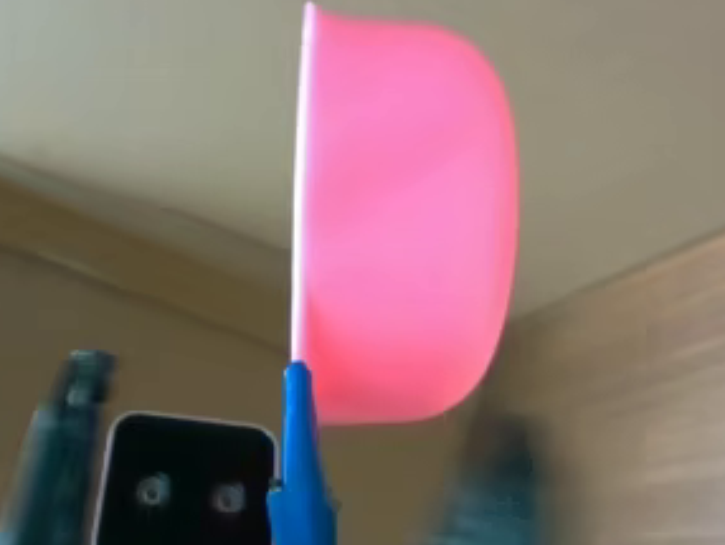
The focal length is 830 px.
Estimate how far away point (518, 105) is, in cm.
57.2
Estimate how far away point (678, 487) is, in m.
0.597
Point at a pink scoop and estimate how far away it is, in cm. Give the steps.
Pixel: (404, 153)
Opposite edges: (401, 418), (410, 23)
Span in the image = √((410 − 401)² + (418 − 23)²) = 395 px
Real span ≈ 6.3 cm
Depth = focal length × real span / span in the image = 830 × 6.3 / 395 = 13.2 cm
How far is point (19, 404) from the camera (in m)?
0.879
